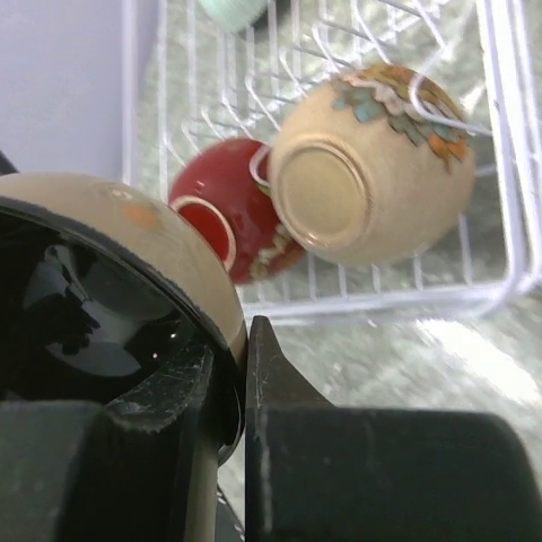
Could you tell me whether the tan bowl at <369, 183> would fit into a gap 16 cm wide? Yes.
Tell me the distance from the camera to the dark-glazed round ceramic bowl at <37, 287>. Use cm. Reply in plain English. Measured from the camera, the dark-glazed round ceramic bowl at <37, 287> is 15.9 cm away.
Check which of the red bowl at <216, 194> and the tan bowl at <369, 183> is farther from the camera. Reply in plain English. Ranking the red bowl at <216, 194> and the tan bowl at <369, 183> by depth, the farther comes out as the red bowl.
